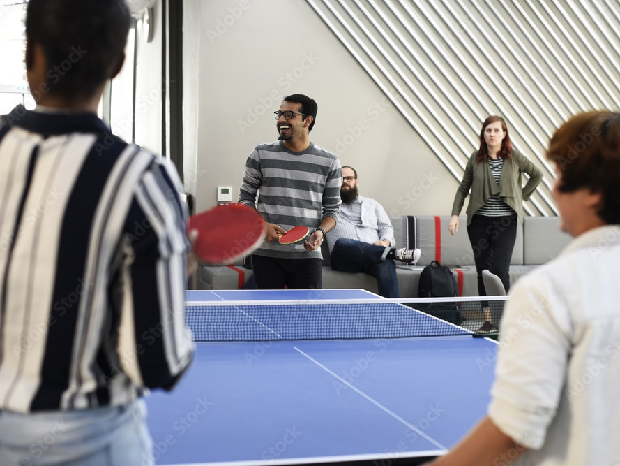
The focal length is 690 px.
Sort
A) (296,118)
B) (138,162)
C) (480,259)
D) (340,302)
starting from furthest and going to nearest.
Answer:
(480,259) → (296,118) → (340,302) → (138,162)

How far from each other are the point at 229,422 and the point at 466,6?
6.68 m

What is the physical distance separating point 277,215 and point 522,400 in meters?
3.02

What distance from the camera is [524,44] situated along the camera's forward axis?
767cm

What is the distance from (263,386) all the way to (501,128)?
3786 millimetres

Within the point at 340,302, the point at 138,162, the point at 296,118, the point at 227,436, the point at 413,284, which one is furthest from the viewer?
the point at 413,284

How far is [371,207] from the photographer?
22.4 feet

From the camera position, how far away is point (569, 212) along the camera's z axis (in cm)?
108

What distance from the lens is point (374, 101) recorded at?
732 cm

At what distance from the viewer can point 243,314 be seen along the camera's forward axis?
11.3 ft

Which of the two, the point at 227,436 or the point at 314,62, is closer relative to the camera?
the point at 227,436

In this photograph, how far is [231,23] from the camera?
22.7ft

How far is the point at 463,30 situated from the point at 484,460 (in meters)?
7.10

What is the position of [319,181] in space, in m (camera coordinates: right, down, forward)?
(0.06, -0.29, 4.00)

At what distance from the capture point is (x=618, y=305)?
1011 millimetres

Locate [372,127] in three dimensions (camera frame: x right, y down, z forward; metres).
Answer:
(0.66, -1.12, 7.32)

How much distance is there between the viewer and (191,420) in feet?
6.09

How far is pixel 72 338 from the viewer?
0.94 meters

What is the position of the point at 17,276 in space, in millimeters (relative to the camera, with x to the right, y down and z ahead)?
(-395, 59, 939)

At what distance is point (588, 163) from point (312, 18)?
6.46 metres

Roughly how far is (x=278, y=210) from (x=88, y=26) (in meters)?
2.98

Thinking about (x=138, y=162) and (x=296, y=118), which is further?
(x=296, y=118)
